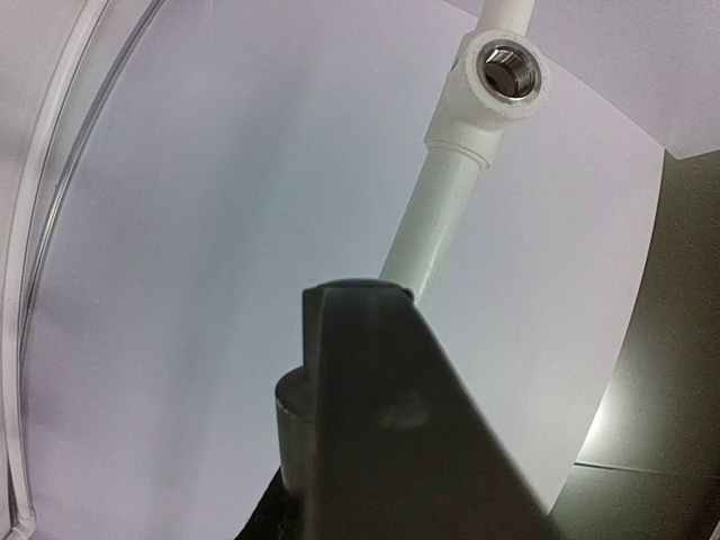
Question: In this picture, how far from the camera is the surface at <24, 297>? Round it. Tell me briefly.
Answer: 40 cm.

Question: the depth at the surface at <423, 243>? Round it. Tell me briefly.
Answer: I'd estimate 17 cm.

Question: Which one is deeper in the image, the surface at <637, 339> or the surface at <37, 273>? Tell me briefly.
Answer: I think the surface at <637, 339>.

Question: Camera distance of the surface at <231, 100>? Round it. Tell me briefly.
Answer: 48 cm from the camera.

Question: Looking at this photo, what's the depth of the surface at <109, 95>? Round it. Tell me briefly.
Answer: Estimated at 45 cm.

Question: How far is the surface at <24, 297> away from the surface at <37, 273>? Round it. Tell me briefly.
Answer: ~4 cm

